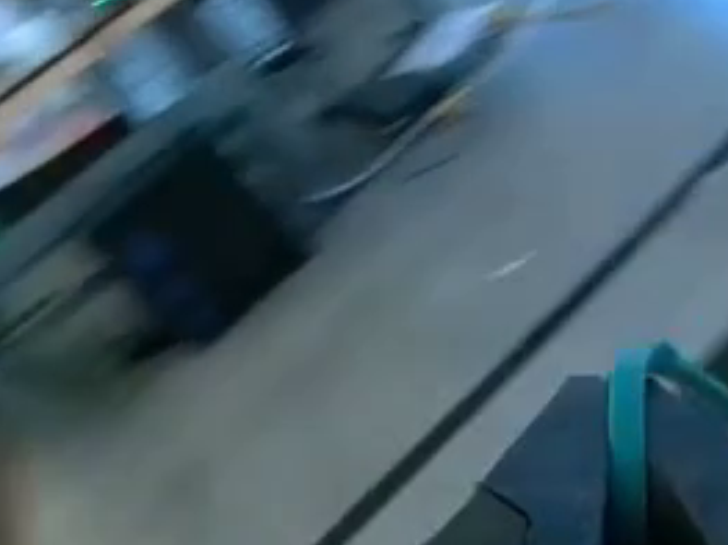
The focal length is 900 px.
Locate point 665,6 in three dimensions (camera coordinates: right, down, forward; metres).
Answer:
(0.906, -0.803, 2.571)

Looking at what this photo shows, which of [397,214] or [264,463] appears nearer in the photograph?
[264,463]

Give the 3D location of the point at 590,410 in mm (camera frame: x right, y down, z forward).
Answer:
(23, 14, 89)

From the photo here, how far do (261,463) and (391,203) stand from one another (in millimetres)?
935

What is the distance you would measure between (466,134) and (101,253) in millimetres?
1099

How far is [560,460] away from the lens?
0.078 metres

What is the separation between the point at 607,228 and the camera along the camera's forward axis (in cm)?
194.4

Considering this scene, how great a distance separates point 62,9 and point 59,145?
0.409 m

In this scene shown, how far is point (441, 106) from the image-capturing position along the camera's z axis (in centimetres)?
306.0

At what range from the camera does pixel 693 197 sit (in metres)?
1.838

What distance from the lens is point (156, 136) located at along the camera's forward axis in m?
2.676

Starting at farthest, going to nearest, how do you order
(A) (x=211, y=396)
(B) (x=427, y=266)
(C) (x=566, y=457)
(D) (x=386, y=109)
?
(D) (x=386, y=109) > (A) (x=211, y=396) > (B) (x=427, y=266) > (C) (x=566, y=457)

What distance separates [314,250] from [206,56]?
746 millimetres

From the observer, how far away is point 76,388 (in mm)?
3067

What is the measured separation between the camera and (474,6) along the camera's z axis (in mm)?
3581

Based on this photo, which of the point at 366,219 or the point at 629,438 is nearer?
the point at 629,438

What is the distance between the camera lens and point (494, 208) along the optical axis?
2.334 meters

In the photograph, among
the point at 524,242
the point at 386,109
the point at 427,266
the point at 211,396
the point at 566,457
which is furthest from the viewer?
the point at 386,109

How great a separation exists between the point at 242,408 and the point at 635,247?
109.7 cm

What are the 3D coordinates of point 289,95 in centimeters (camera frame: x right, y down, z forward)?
(-25.8, -65.6, 341.2)

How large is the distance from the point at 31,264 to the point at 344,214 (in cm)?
88.6

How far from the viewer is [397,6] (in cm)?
363.6

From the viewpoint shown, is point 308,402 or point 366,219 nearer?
point 308,402
